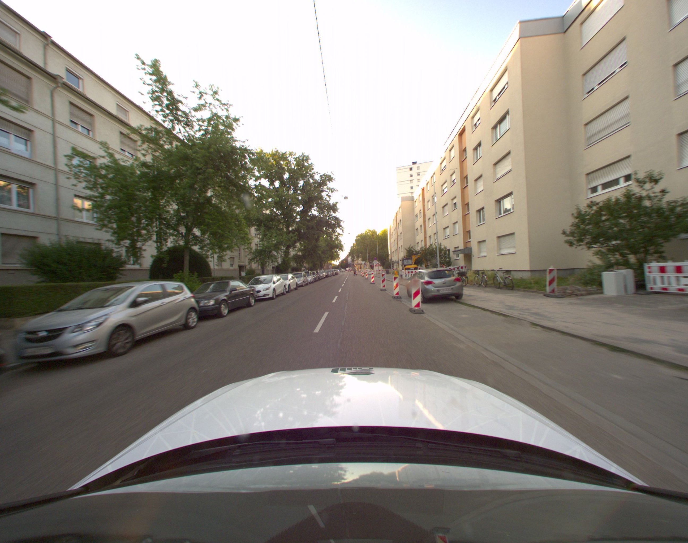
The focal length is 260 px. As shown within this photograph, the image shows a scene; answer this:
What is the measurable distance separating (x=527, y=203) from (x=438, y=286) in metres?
9.89

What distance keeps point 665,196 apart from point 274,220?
3621 centimetres

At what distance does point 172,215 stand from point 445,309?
51.6ft

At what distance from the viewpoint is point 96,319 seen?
4875mm

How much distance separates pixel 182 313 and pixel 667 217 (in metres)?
17.0

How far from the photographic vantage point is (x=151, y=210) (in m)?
13.8

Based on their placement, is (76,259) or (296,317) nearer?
(296,317)

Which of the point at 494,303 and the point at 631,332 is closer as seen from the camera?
the point at 631,332

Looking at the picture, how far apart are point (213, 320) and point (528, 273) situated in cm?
1767

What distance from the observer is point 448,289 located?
1078 centimetres

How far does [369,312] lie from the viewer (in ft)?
30.2

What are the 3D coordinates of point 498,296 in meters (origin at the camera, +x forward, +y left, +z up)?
(11.36, -6.59, -1.14)

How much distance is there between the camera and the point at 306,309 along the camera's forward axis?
33.5 feet

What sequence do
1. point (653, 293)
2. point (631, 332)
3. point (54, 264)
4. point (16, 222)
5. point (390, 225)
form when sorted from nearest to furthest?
point (631, 332)
point (653, 293)
point (54, 264)
point (16, 222)
point (390, 225)

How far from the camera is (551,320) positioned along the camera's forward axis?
6.32 m

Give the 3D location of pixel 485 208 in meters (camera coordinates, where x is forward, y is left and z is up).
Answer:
(21.42, -11.35, 5.04)

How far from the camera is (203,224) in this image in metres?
14.5

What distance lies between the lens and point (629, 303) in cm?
790

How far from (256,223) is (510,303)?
32058 mm

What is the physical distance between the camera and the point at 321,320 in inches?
308

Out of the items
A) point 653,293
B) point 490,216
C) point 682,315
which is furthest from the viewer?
point 490,216

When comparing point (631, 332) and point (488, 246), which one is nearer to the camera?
point (631, 332)

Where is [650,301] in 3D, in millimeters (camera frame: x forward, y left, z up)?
(7872, -9214, -964)
